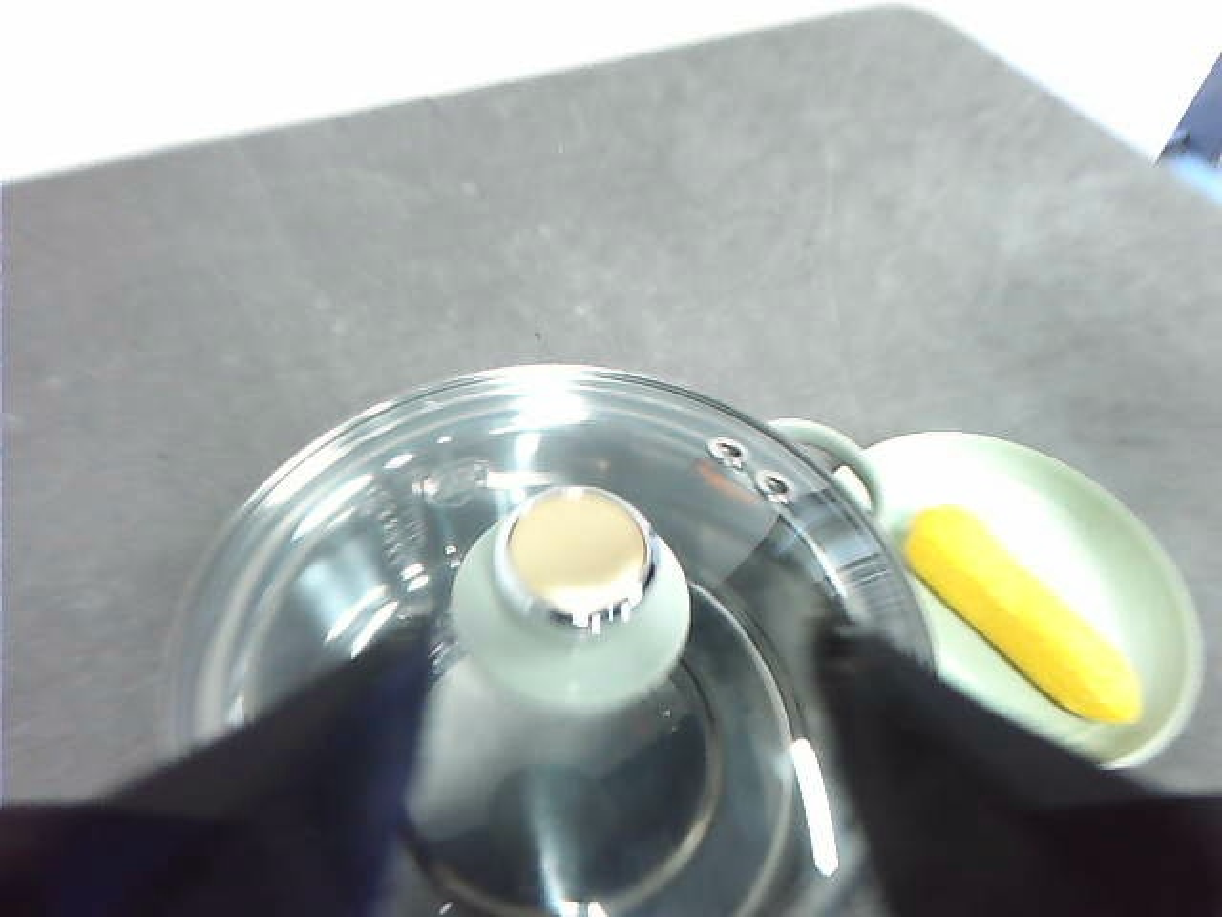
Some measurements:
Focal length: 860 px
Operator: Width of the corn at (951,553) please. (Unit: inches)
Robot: 1.4 inches.
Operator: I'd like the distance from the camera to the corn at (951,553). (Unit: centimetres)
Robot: 43.5 centimetres.
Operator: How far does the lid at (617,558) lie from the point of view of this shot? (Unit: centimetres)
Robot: 23.3 centimetres.
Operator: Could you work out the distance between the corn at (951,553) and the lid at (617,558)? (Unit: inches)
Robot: 10.3 inches.
